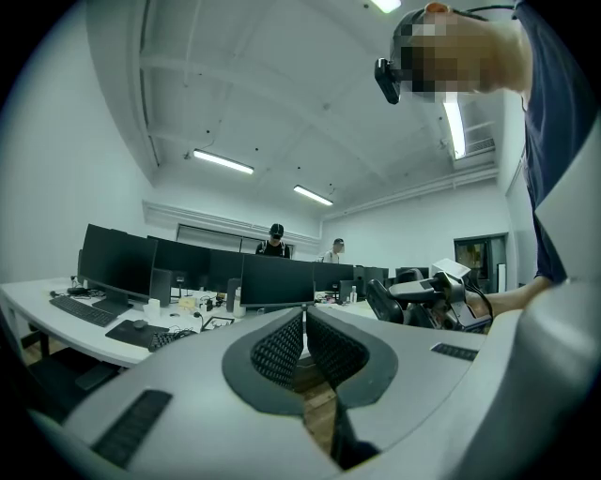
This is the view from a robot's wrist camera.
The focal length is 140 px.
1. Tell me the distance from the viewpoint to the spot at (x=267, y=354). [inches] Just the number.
2.5
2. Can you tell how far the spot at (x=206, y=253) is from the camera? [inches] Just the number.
44.5
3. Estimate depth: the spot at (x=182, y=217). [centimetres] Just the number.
282.7
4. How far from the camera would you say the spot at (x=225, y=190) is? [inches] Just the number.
134.2
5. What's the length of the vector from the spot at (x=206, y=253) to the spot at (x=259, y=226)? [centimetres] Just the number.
264.5
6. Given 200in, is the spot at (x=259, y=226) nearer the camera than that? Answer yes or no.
Yes
